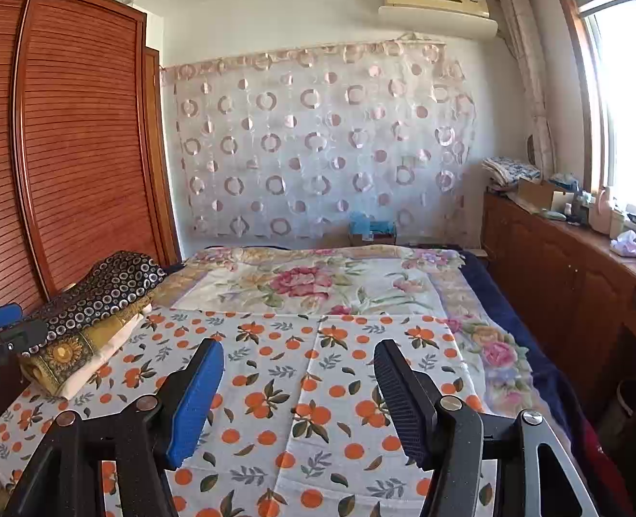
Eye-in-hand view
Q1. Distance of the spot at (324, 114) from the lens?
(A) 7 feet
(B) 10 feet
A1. (A) 7 feet

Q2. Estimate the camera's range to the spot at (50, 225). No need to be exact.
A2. 2 feet

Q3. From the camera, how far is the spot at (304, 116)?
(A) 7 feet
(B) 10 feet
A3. (A) 7 feet

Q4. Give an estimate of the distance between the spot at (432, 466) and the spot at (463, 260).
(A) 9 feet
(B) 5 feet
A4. (B) 5 feet

